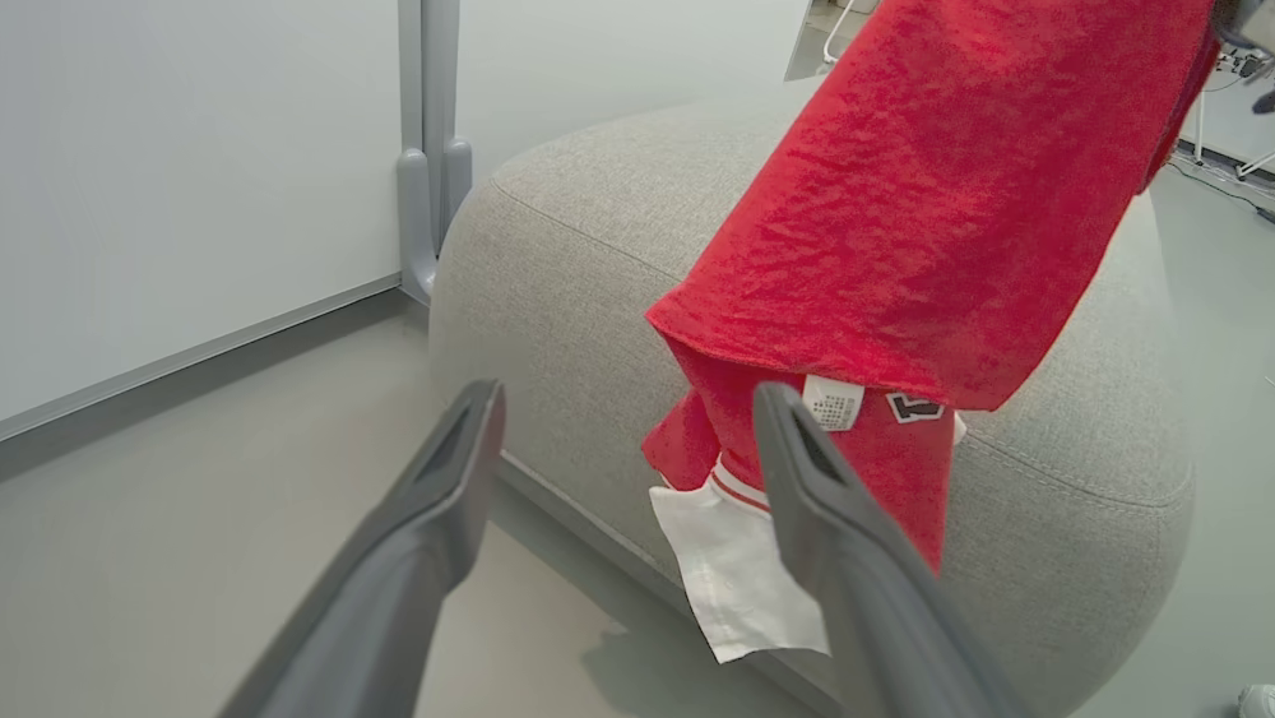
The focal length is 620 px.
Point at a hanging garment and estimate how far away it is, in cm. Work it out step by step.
Position in the image: (941, 183)
Edge pixels: (795, 120), (1089, 283)
Size in pixels = √((1089 − 795)² + (283 − 120)²) = 336 px
Physical size ≈ 12.6 cm
Distance = focal length × physical size ÷ size in pixels = 620 × 12.6 ÷ 336 = 23.2 cm
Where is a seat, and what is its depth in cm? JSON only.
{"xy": [560, 249], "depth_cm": 44.1}
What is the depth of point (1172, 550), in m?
0.328
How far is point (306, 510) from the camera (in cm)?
58.7
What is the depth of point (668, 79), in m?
1.067
